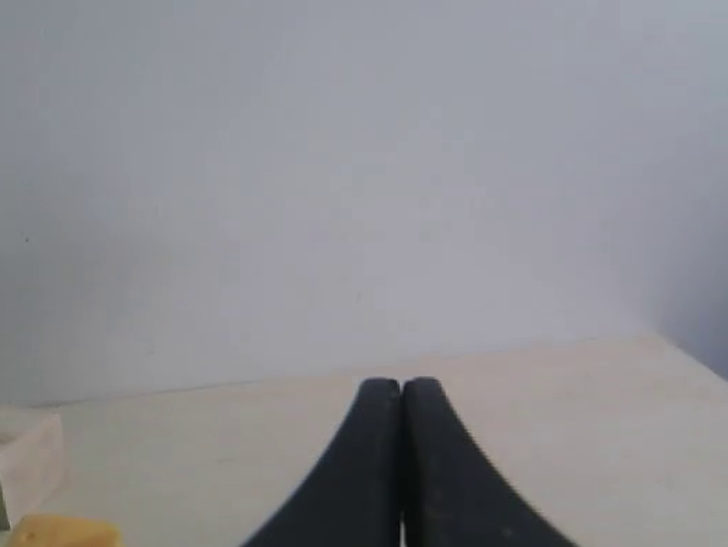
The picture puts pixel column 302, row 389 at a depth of 27.1 in.
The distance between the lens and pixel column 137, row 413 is 26.3 in.
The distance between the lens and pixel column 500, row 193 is 27.0 in.
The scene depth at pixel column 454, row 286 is 28.1 in.
